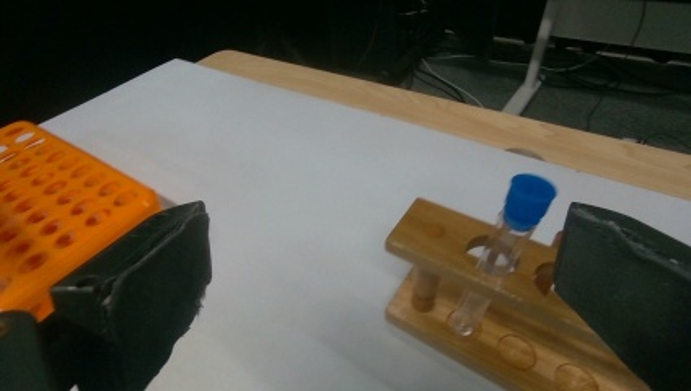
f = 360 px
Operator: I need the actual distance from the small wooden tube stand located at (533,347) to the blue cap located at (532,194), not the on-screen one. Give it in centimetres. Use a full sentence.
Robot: In the real scene, the small wooden tube stand located at (533,347) and the blue cap located at (532,194) are separated by 11.2 centimetres, point to point.
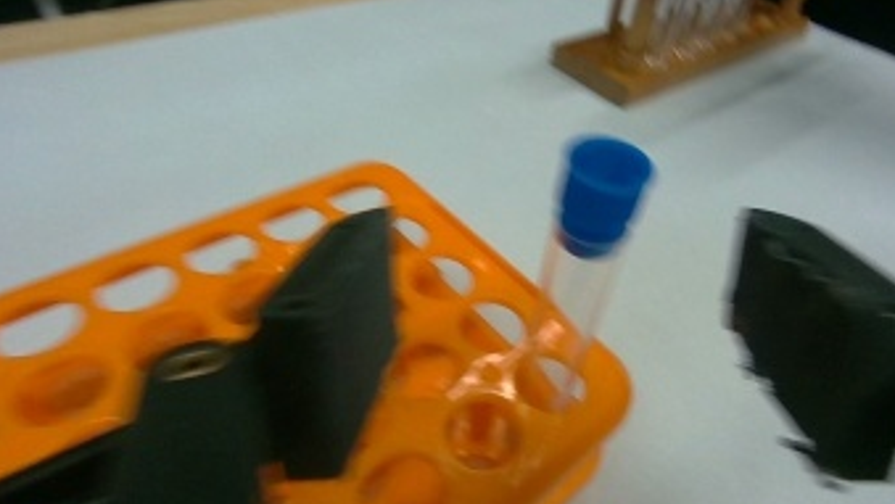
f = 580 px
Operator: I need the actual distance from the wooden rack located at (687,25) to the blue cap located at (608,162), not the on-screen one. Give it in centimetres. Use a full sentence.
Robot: In the real scene, the wooden rack located at (687,25) and the blue cap located at (608,162) are separated by 31.5 centimetres, point to point.
